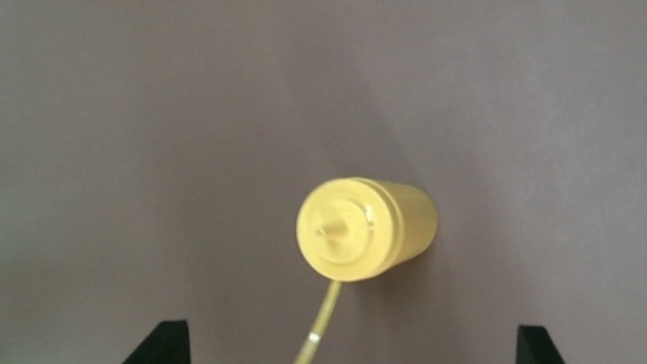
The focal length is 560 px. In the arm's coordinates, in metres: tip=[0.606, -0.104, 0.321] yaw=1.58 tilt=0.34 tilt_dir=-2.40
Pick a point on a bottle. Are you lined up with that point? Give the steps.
Bottle: at (364, 225)
Going straight down, the gripper lands at: (466, 251)
Offset right in the picture ≈ -0.041 m
Offset up in the picture ≈ 0.028 m
Picture right, in the arm's axes = (cos(yaw), sin(yaw)) = (cos(1.58), sin(1.58)) = (-0.009, 1.000)
Picture up, in the arm's axes = (-sin(yaw), cos(yaw)) = (-1.000, -0.009)
Move = offset right * picture right + offset up * picture up = -0.041 * (-0.009, 1.000) + 0.028 * (-1.000, -0.009) = (-0.028, -0.041) m
New position = tip + move = (0.606, -0.104) + (-0.028, -0.041) = (0.578, -0.145) m
Distance to move = sqrt((-0.028)^2 + (-0.041)^2) = 0.050 m
Lined up (within 0.02 m)? 0.050 >= 0.02, so no
